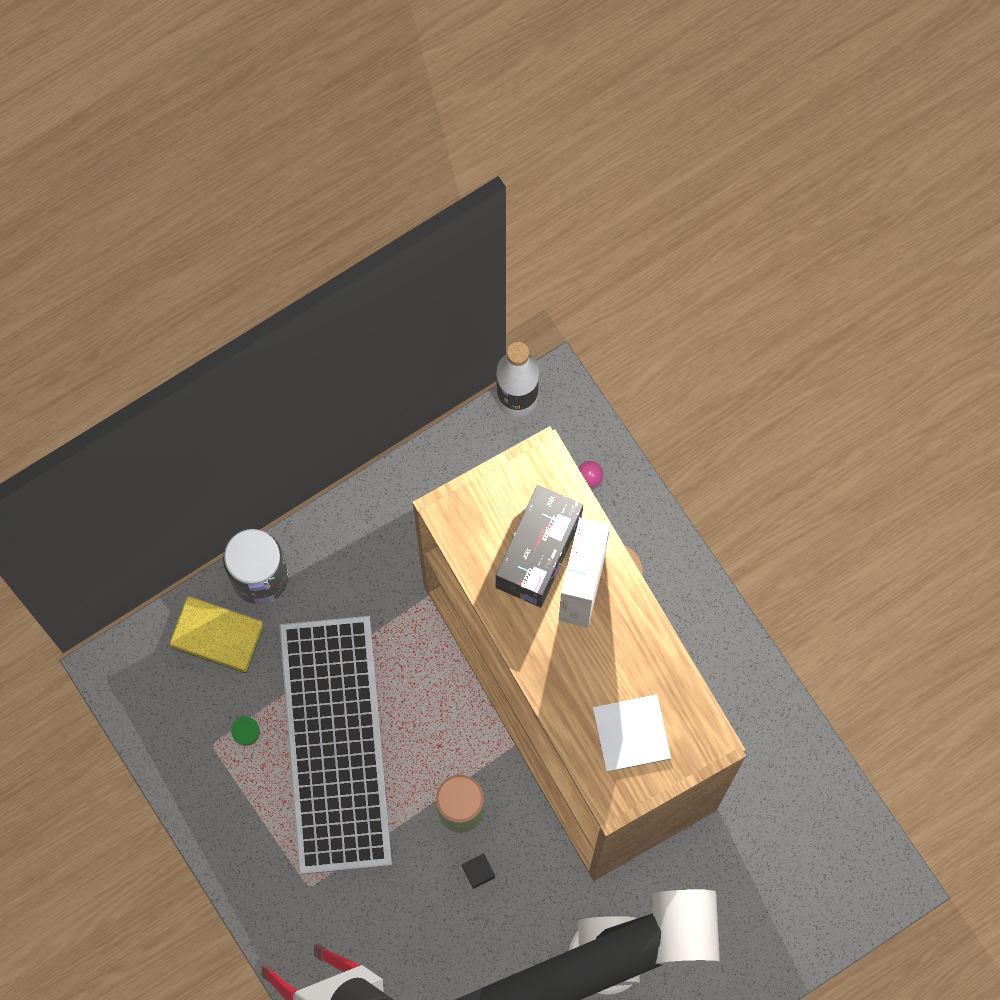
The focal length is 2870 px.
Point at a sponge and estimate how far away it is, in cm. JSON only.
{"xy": [216, 634], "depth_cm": 407.8}
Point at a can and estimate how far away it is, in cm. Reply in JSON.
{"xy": [460, 803], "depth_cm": 392.9}
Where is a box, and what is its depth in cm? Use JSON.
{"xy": [583, 572], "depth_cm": 342.9}
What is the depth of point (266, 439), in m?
4.423
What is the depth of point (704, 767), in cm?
354.4
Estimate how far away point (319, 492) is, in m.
4.892
